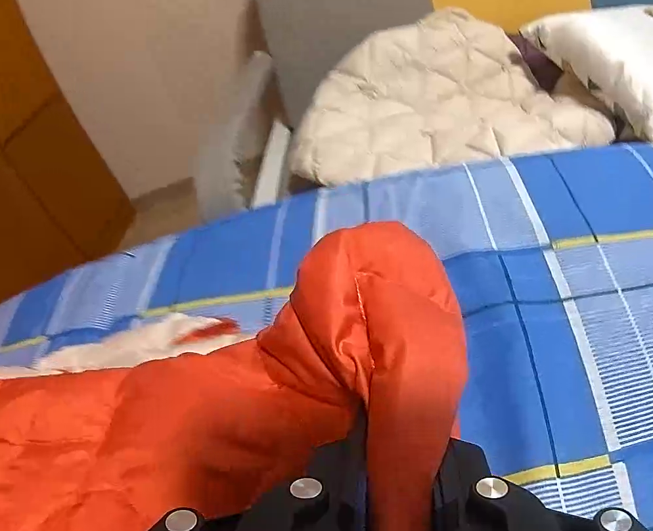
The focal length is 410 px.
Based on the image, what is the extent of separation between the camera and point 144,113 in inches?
54.47

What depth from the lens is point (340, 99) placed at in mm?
684

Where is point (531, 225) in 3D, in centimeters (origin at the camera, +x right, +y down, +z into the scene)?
(15.8, -3.4, 28.7)

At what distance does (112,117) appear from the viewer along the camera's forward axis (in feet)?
4.562

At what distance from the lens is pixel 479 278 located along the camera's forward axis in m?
0.269

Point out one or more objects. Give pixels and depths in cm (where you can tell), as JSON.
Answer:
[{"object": "jacket", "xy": [102, 463]}, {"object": "cream quilted coat", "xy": [437, 89], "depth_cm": 68.5}]

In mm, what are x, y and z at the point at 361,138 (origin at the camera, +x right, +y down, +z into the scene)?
(51, -206, 632)

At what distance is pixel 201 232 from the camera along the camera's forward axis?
41.1cm

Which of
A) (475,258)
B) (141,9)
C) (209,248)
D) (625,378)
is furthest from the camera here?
(141,9)

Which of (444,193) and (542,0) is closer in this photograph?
(444,193)

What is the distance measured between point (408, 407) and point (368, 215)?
275mm

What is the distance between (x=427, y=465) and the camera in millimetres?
79

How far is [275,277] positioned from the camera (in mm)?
332

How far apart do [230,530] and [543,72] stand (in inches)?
35.38

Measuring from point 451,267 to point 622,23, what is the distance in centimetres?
65.4

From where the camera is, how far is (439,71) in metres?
0.681

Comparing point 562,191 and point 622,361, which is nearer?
point 622,361

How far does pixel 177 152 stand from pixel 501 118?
4.299ft
